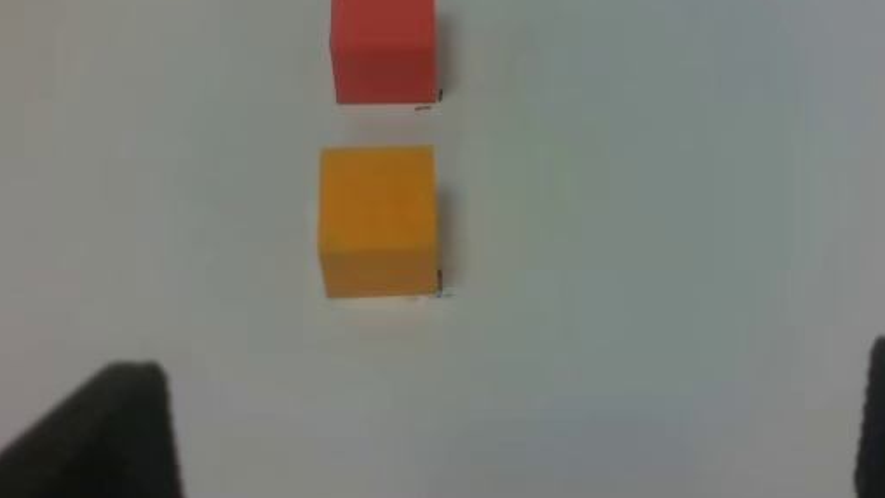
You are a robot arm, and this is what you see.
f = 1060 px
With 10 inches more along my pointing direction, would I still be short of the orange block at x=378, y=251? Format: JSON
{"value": false}
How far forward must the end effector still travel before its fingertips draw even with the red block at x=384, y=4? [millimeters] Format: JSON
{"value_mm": 308}
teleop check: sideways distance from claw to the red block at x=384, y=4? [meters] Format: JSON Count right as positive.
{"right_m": -0.029}
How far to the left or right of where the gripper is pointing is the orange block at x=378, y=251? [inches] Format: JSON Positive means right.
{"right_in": -1.1}
